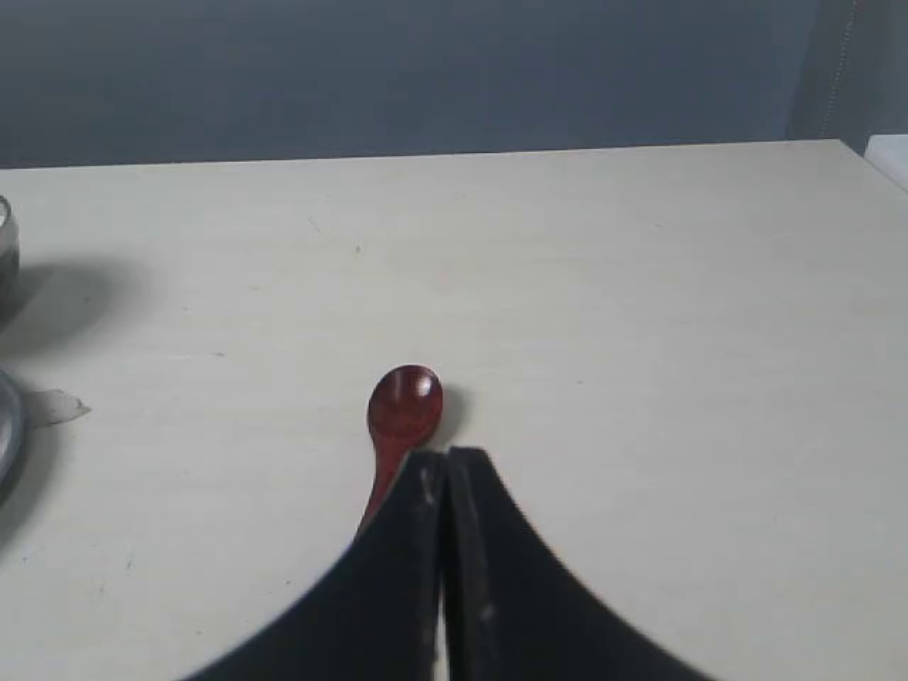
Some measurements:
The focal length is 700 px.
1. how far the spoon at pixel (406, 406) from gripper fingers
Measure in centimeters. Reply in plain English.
Measured at the fingertips, my distance to the spoon at pixel (406, 406) is 24.4 centimeters.
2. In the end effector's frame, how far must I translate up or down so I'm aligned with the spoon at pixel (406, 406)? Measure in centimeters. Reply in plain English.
For the arm to point straight at the spoon at pixel (406, 406), its up/down shift in the gripper's own frame is 10.1 centimeters down.
